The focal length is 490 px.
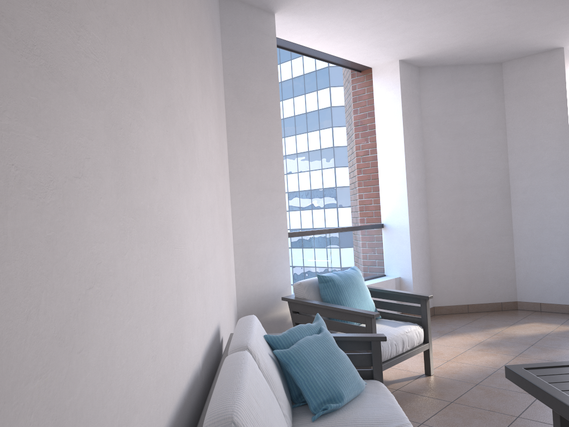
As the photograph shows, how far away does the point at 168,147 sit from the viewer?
145 cm

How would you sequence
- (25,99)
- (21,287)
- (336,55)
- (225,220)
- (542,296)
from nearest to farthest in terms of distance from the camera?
(21,287) → (25,99) → (225,220) → (336,55) → (542,296)

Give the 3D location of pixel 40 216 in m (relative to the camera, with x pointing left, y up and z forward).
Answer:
(0.31, 0.00, 0.62)

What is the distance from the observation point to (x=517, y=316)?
17.9ft

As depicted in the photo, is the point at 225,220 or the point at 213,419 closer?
the point at 213,419

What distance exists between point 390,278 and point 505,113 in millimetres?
2397

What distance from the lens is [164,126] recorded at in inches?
55.6

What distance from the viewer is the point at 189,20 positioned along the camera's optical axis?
6.73ft

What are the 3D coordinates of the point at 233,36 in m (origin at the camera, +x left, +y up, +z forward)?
(0.38, 1.32, 3.68)

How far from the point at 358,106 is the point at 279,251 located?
2631 mm

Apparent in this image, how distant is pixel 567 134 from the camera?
535cm

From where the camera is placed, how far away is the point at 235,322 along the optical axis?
337 centimetres

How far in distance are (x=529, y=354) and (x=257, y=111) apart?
2959 millimetres

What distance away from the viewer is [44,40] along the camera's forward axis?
66 centimetres

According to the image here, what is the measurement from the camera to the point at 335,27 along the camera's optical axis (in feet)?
14.4

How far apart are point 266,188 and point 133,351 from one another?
9.58ft

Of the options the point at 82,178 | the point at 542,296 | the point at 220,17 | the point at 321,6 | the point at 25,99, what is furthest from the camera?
the point at 542,296

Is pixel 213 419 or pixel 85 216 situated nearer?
pixel 85 216

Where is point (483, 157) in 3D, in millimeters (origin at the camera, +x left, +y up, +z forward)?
(-2334, 661, 5773)

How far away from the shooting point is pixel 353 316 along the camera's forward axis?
323 centimetres

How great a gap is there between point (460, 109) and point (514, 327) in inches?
98.9

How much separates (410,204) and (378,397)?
139 inches
